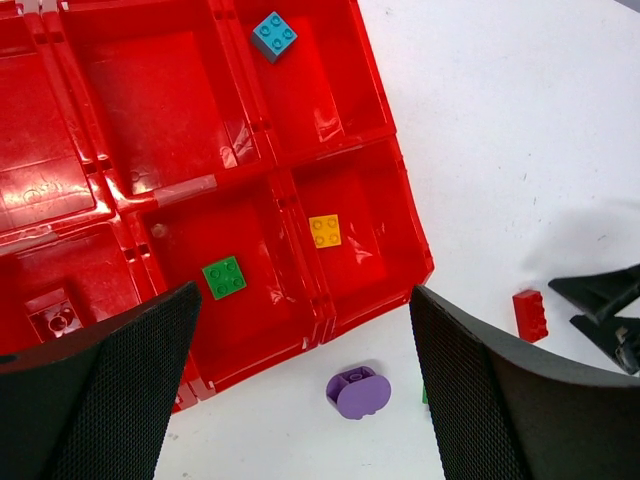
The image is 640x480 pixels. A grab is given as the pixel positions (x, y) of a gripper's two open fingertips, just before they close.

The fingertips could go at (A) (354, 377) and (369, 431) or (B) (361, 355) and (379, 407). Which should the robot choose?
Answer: B

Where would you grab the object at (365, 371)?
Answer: [[318, 401], [387, 376]]

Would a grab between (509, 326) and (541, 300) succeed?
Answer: Yes

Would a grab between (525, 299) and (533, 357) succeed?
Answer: No

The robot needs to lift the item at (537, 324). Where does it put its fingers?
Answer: [[526, 283], [528, 343]]

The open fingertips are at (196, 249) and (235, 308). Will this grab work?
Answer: Yes

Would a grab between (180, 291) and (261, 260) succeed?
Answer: No

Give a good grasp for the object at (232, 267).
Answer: [[201, 291], [243, 262]]

